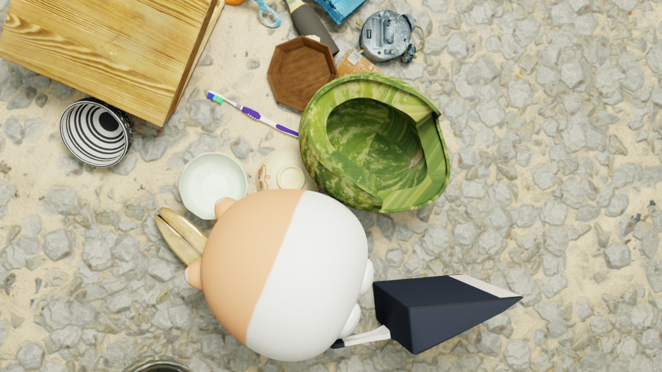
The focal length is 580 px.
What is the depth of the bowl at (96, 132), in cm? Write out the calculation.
Edge pixels: (59, 131), (133, 131)
Real size ≈ 12.6 cm
Apparent size = 133 - 59 = 74 px
Depth = focal length × real size / apparent size = 580 × 12.6 / 74 = 98.8 cm
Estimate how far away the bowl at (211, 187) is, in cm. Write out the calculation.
Edge pixels: (178, 186), (247, 186)
Real size ≈ 12.1 cm
Apparent size = 247 - 178 = 69 px
Depth = focal length × real size / apparent size = 580 × 12.1 / 69 = 101.7 cm
